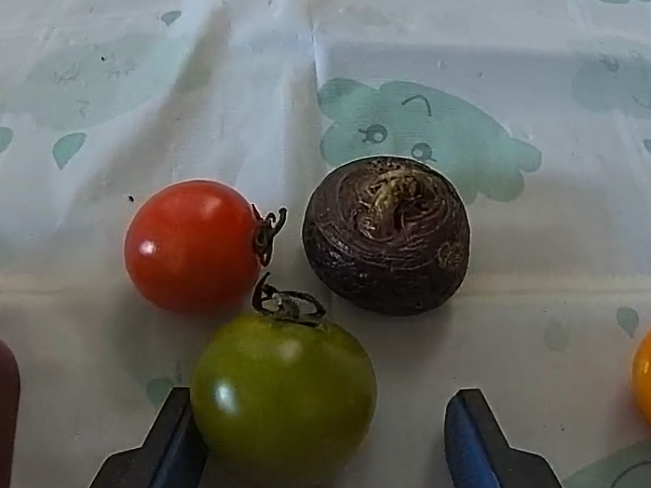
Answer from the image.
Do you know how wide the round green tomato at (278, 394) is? Around 3.4 cm, I'd say.
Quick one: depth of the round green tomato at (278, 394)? I'd say 9.6 cm.
